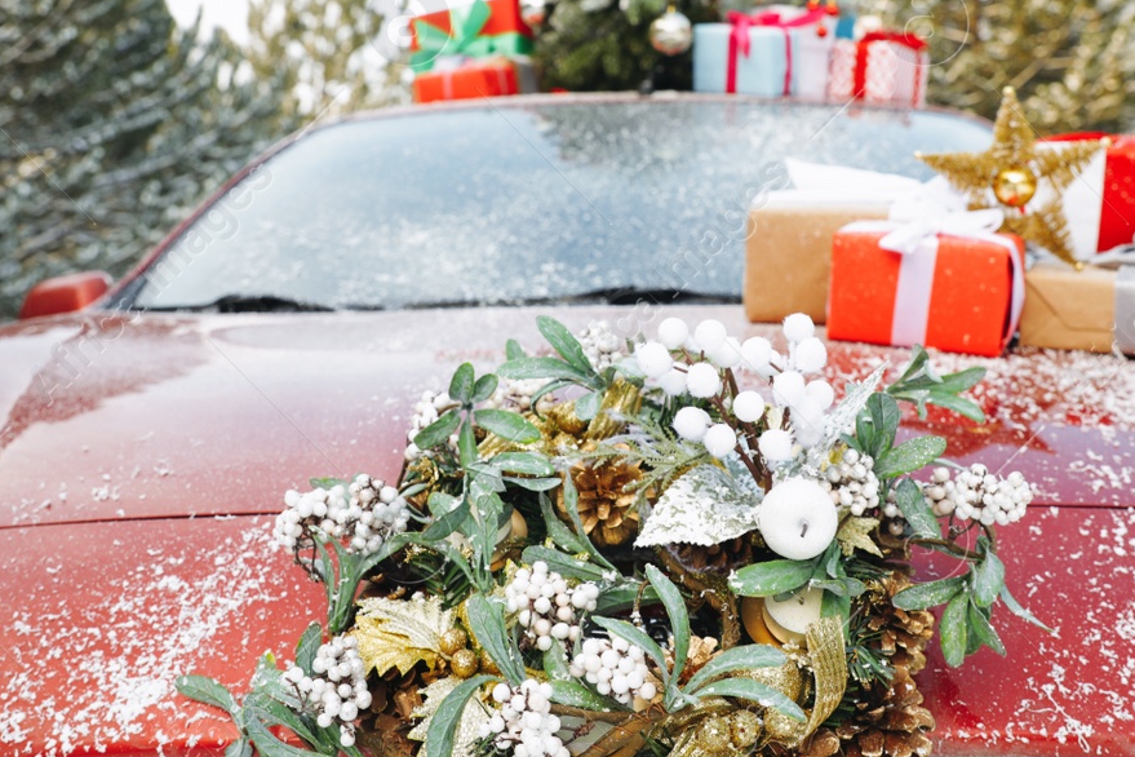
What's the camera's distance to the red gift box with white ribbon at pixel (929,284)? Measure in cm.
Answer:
approx. 108.0 centimetres
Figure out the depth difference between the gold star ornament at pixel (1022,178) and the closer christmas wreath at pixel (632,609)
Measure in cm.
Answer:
approx. 47.0 centimetres
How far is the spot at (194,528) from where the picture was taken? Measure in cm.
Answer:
approx. 85.7 centimetres
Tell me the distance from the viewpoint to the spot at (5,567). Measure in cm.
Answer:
approx. 85.6 centimetres
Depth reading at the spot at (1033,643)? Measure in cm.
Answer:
approx. 78.6 centimetres
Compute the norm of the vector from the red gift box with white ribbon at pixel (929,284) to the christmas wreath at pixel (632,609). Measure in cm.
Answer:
approx. 43.5 centimetres
